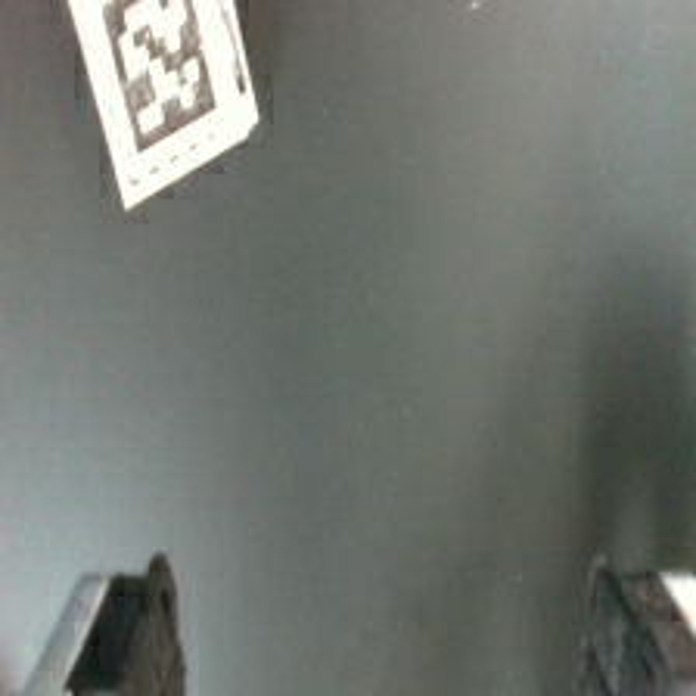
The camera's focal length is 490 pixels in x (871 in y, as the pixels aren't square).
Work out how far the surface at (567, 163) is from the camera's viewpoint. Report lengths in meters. Relative to the camera, the surface at (567, 163) sits at a depth of 0.157m.
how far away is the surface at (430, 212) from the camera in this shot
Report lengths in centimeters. Seen from the camera, the surface at (430, 212) lies at a depth of 15.5cm.
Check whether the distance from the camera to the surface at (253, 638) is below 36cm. yes
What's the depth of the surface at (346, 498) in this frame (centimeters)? The z-distance from the camera to the surface at (346, 498) is 17.1cm.
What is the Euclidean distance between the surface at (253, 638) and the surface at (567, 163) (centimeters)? The direct distance between the surface at (253, 638) and the surface at (567, 163) works out to 14.0cm.
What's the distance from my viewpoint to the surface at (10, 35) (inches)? Seen from the camera, the surface at (10, 35) lies at a depth of 5.4in.
